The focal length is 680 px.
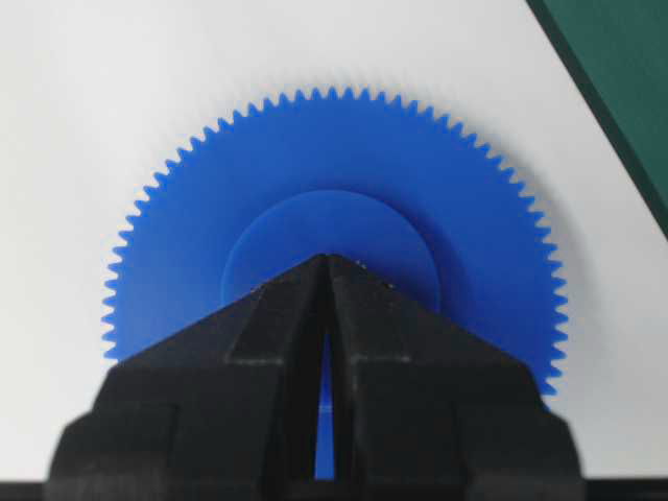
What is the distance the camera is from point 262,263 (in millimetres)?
171

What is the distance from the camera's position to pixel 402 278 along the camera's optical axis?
6.69 inches

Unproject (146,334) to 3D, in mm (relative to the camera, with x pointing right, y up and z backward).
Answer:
(-47, -19, -176)

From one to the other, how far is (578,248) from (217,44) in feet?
0.418

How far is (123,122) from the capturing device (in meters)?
0.214

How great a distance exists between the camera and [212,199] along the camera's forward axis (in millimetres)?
177

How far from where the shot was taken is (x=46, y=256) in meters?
0.210

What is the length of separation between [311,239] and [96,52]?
0.344ft

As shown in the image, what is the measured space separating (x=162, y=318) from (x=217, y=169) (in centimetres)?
4.2

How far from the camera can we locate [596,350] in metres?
0.193

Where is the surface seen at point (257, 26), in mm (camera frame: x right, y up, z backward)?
(-23, 74, -214)

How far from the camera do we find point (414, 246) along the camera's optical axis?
0.170 meters

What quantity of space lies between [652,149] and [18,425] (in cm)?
19.8

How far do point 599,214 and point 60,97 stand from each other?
0.171 m

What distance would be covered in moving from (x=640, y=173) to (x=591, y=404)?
6.6 centimetres

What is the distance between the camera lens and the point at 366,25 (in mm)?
211

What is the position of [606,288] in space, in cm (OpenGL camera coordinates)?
(8.0, -0.8, -19.6)

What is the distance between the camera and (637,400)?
19.1cm
